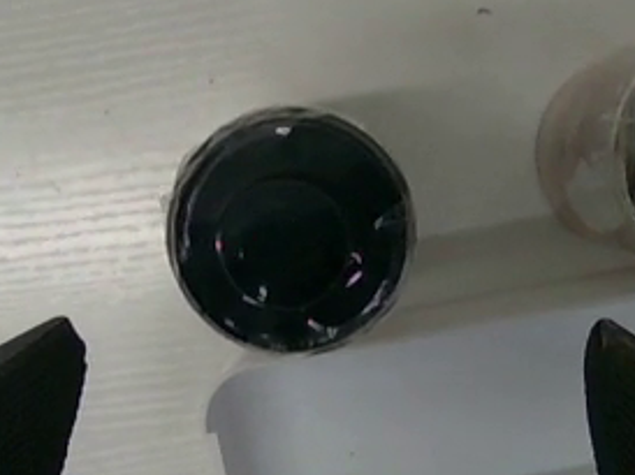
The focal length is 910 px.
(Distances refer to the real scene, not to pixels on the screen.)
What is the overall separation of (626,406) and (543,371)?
20.5 cm

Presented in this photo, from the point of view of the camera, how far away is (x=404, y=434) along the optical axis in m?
0.322

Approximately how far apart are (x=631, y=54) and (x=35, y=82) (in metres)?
0.205

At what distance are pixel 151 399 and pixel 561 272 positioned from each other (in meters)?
0.151

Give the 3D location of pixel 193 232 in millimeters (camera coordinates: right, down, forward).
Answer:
(-27, -1, 204)

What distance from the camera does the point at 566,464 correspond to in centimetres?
32.3

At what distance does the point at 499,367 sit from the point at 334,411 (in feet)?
0.197

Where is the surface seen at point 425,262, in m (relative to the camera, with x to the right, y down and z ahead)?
(0.038, 0.009, 0.319)

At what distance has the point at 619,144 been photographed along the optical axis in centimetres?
23.1

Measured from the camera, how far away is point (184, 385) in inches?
12.70

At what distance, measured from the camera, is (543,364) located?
12.60 inches

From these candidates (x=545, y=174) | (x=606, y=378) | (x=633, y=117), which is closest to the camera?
(x=606, y=378)

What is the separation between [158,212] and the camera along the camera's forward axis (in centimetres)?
31.7

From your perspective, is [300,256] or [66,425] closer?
[66,425]

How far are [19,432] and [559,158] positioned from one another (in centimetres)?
20.6

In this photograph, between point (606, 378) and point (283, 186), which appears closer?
point (606, 378)

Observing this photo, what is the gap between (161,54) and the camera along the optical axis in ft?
1.025

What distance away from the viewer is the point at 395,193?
0.208m

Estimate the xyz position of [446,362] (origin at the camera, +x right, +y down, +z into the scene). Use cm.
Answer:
(4.6, 4.4, 32.0)

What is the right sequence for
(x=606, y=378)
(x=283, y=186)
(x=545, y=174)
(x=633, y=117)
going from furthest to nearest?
(x=545, y=174) > (x=633, y=117) > (x=283, y=186) > (x=606, y=378)

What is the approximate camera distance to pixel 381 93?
31.3 centimetres

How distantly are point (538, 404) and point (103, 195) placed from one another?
169mm

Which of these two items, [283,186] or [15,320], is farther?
[15,320]
